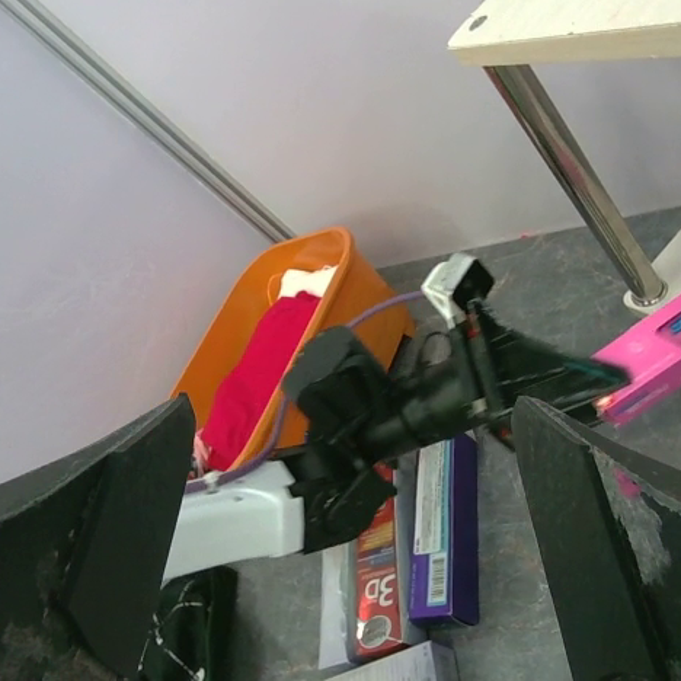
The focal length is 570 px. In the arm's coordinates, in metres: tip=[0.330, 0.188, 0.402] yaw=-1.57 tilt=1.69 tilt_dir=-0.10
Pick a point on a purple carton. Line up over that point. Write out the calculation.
Purple carton: at (444, 565)
Spot straight below the gripper: right of the picture
Offset right in the picture ≈ -0.181 m
Offset up in the picture ≈ 0.150 m
Picture right, in the arm's axes = (cos(yaw), sin(yaw)) = (cos(-1.57), sin(-1.57)) = (0.001, -1.000)
Picture up, in the arm's axes = (-sin(yaw), cos(yaw)) = (1.000, 0.001)
Move = offset right × picture right + offset up × picture up = -0.181 × (0.001, -1.000) + 0.150 × (1.000, 0.001) = (0.150, 0.181) m
Goal = tip + move = (0.330, 0.188) + (0.150, 0.181) = (0.480, 0.369) m
Length of the move = √(0.150² + 0.181²) = 0.235 m
Lined up before moving (within 0.02 m)? 0.235 ≥ 0.02, so no
